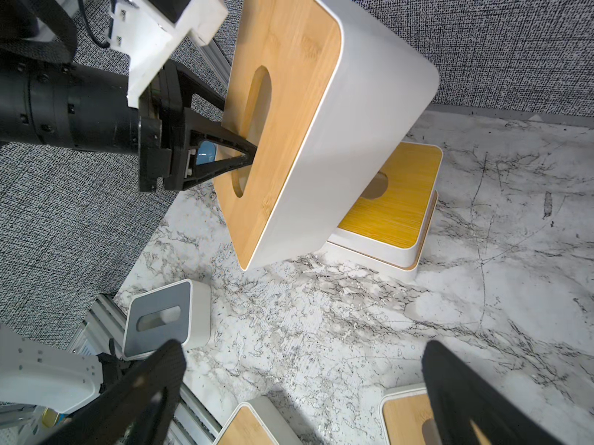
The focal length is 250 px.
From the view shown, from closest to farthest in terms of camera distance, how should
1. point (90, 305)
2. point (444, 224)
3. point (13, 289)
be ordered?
point (444, 224)
point (13, 289)
point (90, 305)

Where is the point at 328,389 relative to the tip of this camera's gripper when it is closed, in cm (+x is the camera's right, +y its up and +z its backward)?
(5.0, -21.1, -32.3)

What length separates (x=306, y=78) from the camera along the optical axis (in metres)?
0.141

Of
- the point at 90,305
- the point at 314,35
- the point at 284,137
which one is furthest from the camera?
the point at 90,305

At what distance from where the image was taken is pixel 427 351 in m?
0.094

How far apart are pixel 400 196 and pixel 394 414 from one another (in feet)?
0.867

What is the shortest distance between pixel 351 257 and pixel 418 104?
348mm

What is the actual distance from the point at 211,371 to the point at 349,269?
1.115ft

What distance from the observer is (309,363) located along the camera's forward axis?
1.466 feet

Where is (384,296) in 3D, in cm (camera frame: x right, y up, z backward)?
(15.3, -12.0, -43.5)

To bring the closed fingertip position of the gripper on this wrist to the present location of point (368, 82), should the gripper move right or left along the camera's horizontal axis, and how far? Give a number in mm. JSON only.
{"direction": "right", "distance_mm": 37}

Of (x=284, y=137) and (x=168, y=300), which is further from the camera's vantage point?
(x=168, y=300)

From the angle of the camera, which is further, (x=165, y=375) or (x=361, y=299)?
(x=361, y=299)

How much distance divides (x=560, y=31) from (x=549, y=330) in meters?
0.389

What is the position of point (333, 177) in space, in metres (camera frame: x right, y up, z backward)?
(0.027, 0.032, -0.184)

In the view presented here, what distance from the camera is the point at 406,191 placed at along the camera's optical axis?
28.6 centimetres

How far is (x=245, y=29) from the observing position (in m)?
0.201

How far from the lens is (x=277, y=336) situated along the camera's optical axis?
1.598 feet

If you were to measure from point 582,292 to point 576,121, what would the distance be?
10.81 inches

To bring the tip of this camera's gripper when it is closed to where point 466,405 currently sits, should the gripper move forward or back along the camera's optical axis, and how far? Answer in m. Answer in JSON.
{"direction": "back", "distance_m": 0.024}

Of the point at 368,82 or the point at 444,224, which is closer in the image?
the point at 368,82

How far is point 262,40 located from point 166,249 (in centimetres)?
64.6

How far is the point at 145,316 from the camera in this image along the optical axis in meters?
0.564

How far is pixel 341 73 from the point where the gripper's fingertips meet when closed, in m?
0.124

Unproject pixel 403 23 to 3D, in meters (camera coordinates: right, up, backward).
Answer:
(0.190, 0.330, -0.427)

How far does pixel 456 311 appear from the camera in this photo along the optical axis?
385 millimetres

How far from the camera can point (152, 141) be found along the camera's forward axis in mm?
174
